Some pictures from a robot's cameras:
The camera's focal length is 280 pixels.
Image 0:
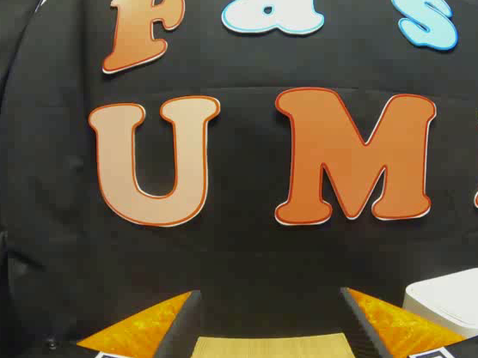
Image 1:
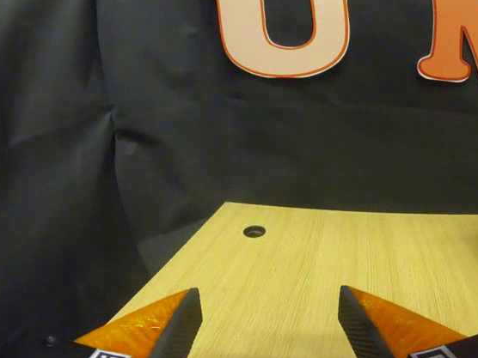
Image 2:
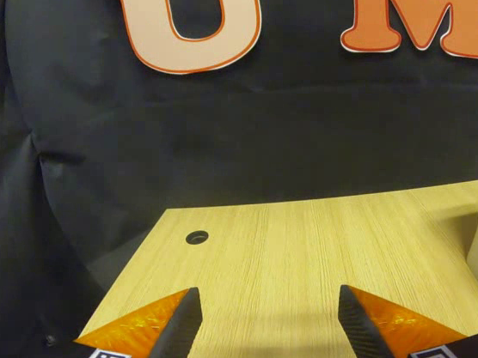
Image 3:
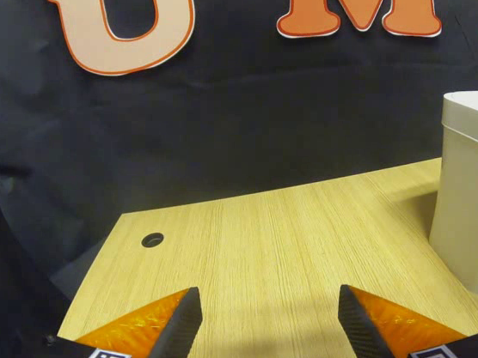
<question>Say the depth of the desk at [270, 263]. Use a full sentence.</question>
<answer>Looking through the camera, the desk at [270, 263] is about 16.2 inches away.</answer>
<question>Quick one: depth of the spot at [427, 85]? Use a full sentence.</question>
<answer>The spot at [427, 85] is at a depth of 18.4 inches.</answer>
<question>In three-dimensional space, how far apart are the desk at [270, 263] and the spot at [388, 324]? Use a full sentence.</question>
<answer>In the real scene, the desk at [270, 263] and the spot at [388, 324] are separated by 12.9 inches, point to point.</answer>
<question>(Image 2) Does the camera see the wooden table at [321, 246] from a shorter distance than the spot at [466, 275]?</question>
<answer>no</answer>
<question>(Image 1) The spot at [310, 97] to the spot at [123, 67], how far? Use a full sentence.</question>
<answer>Taking depth into account, the spot at [310, 97] and the spot at [123, 67] are 16.6 inches apart.</answer>
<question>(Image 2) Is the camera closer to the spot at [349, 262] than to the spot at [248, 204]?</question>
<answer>yes</answer>
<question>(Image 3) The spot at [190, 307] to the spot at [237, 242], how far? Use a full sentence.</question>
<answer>The spot at [190, 307] and the spot at [237, 242] sit about 13.8 inches from each other.</answer>
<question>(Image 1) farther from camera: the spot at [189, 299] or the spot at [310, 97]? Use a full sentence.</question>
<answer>Comparing the spot at [310, 97] and the spot at [189, 299], the more distant object is the spot at [310, 97].</answer>
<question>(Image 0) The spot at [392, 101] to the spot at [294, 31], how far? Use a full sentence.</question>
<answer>The 3D distance between the spot at [392, 101] and the spot at [294, 31] comes to 11.0 inches.</answer>
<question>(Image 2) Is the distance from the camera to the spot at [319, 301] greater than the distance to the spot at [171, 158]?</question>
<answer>no</answer>
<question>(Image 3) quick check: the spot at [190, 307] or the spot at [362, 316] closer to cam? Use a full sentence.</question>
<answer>Measured from the camera, the closer of the spot at [190, 307] and the spot at [362, 316] is the spot at [362, 316].</answer>
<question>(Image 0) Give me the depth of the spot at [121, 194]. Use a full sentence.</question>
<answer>The spot at [121, 194] is at a depth of 23.1 inches.</answer>
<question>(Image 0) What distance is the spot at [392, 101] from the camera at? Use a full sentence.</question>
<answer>The range from the camera to the spot at [392, 101] is 20.0 inches.</answer>
